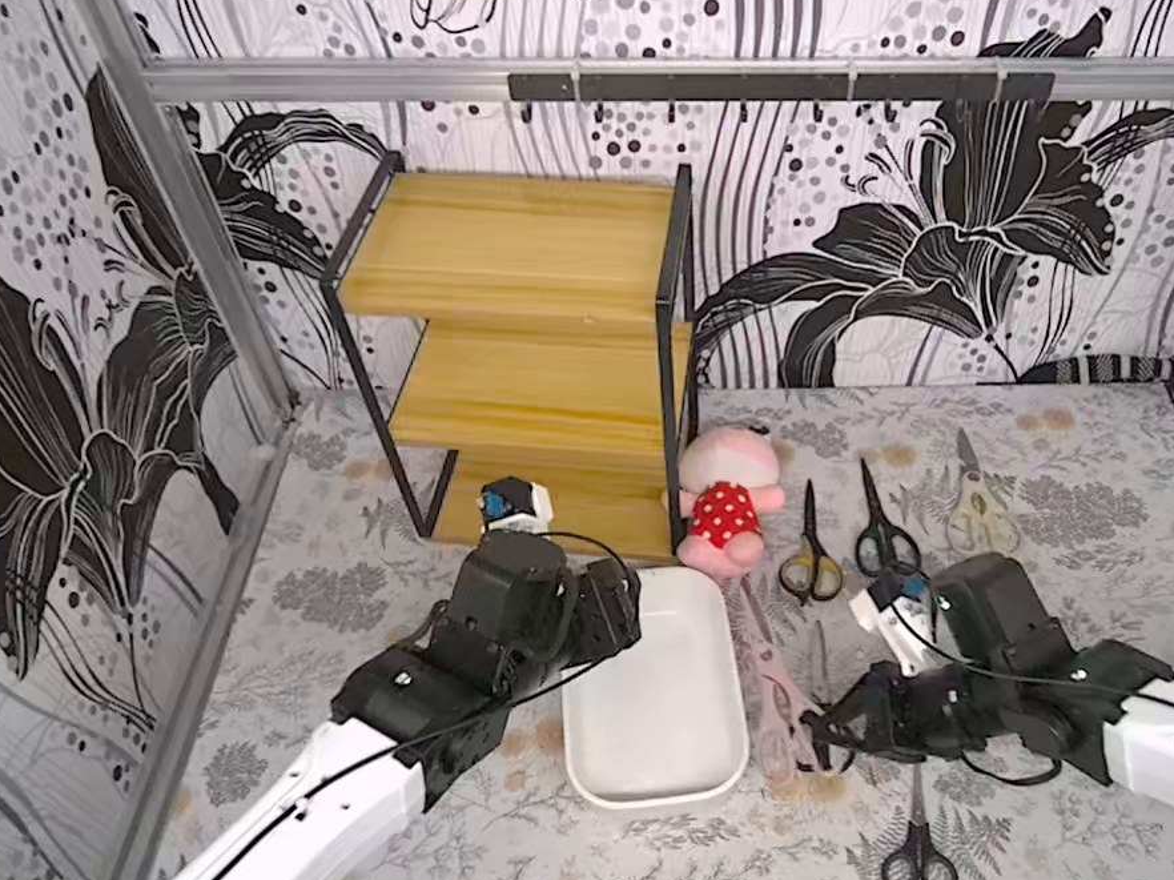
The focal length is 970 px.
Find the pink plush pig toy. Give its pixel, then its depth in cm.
(728, 478), 107.5 cm
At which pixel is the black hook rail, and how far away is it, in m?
(523, 85), 0.919 m
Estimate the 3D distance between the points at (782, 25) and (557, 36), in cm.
21.5
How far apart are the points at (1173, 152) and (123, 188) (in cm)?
106.2
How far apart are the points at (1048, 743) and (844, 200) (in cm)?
66.9
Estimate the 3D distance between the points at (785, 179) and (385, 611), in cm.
63.4
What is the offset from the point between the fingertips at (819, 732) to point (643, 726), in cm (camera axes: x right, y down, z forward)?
-15.3, 2.6, 12.5
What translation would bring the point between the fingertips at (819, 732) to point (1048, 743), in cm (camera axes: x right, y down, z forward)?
11.9, -4.4, -19.8
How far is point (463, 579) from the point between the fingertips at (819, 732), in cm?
36.3
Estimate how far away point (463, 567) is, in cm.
58.7
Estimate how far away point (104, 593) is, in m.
0.919
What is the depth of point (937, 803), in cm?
90.0
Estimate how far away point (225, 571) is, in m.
1.128
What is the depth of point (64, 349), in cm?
85.6
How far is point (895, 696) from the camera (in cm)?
72.8
